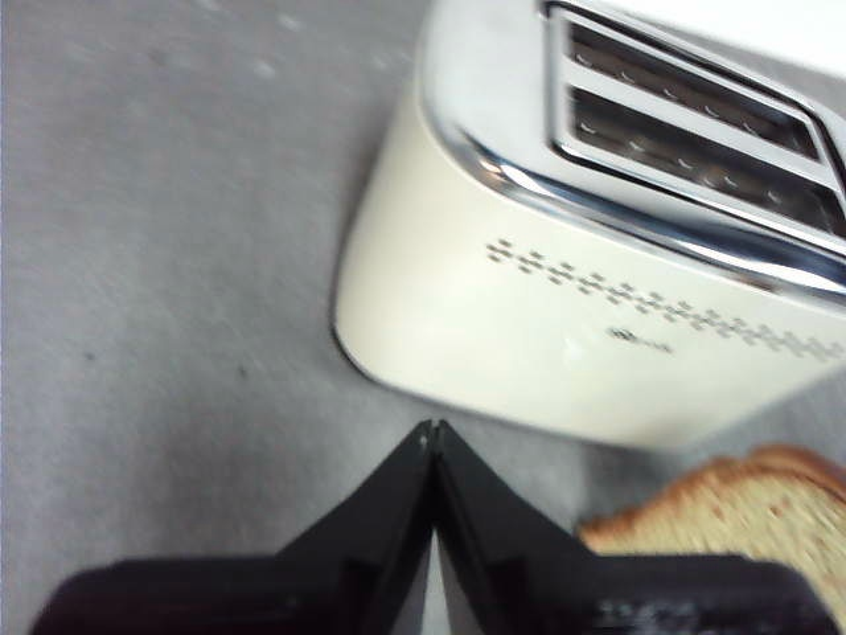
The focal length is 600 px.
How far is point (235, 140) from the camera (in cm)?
41.5
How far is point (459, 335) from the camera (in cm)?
27.8
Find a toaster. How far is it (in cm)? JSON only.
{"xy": [595, 250], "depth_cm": 21.9}
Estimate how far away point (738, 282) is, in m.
0.227
